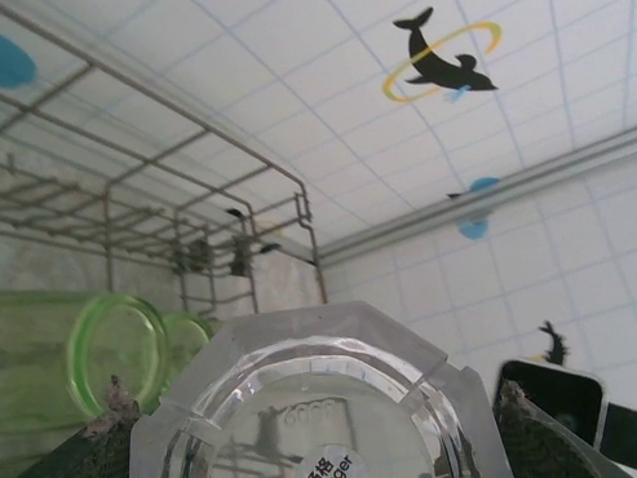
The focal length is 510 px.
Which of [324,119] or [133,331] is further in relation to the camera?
[324,119]

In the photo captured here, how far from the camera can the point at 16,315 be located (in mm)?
229

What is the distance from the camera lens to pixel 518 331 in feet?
2.51

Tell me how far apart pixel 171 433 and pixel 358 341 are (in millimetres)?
39

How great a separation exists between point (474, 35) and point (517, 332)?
45.9 centimetres

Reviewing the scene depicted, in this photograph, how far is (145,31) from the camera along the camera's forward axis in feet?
1.37

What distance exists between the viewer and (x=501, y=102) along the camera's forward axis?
0.61 metres

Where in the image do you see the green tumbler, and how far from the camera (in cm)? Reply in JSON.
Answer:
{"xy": [18, 359], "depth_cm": 22.6}

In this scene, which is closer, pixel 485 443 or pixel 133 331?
pixel 485 443

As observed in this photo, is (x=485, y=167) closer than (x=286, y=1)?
No

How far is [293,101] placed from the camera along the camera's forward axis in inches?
21.12

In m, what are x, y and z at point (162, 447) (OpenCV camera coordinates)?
(-0.027, 0.037, 0.087)

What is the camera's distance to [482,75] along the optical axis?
55.6 cm

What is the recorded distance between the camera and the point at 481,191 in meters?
0.82

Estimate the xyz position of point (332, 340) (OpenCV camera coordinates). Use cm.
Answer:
(0.3, 2.0, 10.0)

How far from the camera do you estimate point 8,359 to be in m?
0.23

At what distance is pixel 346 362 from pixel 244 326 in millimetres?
22

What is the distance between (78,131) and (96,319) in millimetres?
325
